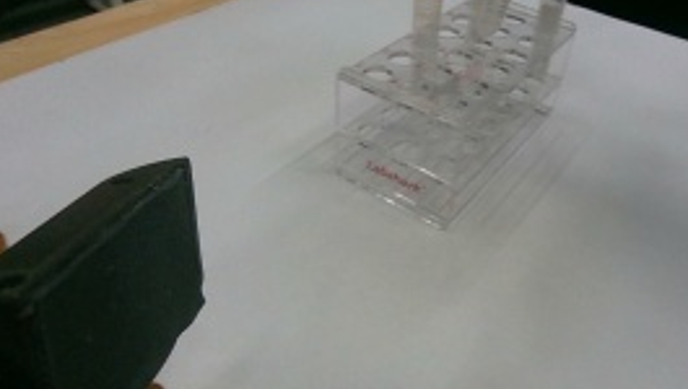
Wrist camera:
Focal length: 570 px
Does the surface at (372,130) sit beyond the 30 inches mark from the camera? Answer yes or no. no
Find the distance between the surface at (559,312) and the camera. Looks like 10.8 inches.
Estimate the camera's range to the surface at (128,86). 16.7 inches from the camera.
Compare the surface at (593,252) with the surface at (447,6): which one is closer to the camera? The surface at (593,252).
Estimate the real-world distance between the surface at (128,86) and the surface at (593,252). My estimate is 13.2 inches.
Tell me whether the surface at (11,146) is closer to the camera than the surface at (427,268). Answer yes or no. no
